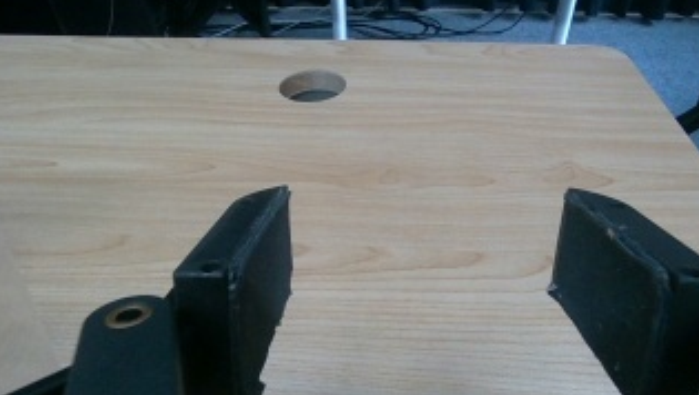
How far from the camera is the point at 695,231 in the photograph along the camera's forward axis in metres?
0.230

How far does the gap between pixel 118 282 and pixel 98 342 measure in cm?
17.7

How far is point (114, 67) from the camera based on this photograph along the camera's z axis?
40.2 cm

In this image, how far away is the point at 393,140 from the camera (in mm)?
303

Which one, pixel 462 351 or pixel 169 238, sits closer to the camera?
pixel 462 351

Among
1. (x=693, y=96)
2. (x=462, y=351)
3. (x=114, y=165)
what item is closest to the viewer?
(x=462, y=351)

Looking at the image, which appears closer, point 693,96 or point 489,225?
point 489,225

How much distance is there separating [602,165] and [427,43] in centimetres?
19.7

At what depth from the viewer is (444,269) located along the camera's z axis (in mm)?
221

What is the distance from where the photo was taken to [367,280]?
0.716 feet

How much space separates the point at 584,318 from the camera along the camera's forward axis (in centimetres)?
8.6

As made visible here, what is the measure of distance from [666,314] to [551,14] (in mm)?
2187

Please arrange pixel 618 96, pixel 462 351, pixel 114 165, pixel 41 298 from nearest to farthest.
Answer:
pixel 462 351
pixel 41 298
pixel 114 165
pixel 618 96

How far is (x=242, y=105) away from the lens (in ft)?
1.133

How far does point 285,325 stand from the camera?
0.203 metres

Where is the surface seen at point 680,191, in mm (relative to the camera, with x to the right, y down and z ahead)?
(181, -3, 253)

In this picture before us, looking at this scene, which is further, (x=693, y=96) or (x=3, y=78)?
(x=693, y=96)

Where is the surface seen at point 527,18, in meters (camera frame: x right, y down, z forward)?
(0.729, -0.733, 1.939)

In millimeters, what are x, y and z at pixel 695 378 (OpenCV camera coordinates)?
(48, 25, 64)

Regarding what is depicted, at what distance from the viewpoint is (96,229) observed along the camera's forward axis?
0.254m

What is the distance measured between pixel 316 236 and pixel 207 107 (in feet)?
0.513

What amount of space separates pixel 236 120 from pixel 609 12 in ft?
6.968

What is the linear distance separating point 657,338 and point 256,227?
0.064m
